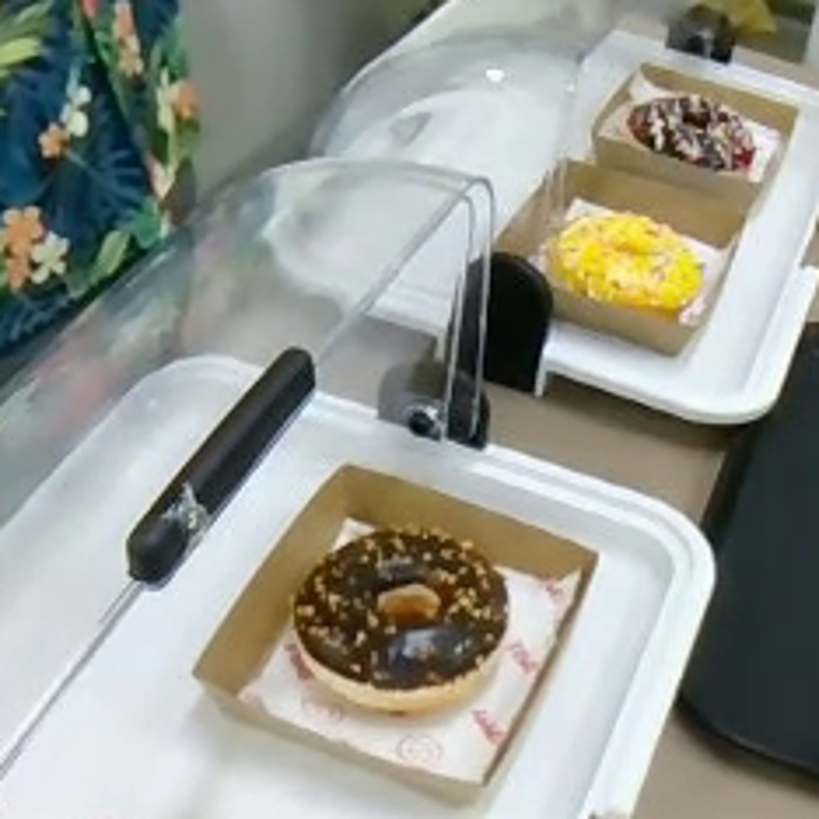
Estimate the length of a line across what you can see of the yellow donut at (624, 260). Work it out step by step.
Actual size ≈ 9.2 cm
Edge pixels: (550, 249), (703, 271)
Apparent size = √((703 - 550)² + (271 - 249)²) = 155 px
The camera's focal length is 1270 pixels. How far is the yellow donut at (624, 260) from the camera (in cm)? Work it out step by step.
Distance from the camera = focal length × actual size / apparent size = 1270 × 9.2 / 155 = 75.4 cm
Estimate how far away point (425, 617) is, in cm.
53.4
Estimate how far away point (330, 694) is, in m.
0.530
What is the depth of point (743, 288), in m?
0.787
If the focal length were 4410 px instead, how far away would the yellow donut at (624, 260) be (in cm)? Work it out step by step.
Distance from the camera = focal length × actual size / apparent size = 4410 × 9.2 / 155 = 261.8 cm
